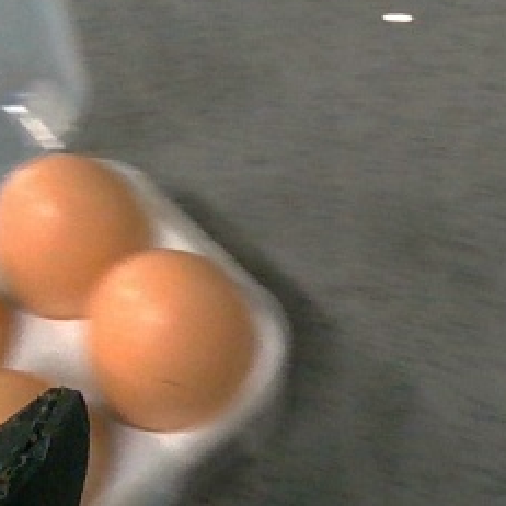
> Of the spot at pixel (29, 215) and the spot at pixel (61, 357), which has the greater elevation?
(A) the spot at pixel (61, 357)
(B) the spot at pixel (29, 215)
(B) the spot at pixel (29, 215)
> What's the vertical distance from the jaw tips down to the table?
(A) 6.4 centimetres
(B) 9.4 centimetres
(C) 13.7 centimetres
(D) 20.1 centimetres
(C) 13.7 centimetres
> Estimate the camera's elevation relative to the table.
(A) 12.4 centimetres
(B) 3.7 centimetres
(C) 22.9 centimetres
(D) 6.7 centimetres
(C) 22.9 centimetres
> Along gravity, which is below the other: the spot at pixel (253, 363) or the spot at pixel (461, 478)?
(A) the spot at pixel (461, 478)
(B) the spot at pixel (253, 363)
(A) the spot at pixel (461, 478)
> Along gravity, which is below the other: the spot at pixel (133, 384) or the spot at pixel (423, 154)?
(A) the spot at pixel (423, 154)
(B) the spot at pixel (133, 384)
(A) the spot at pixel (423, 154)
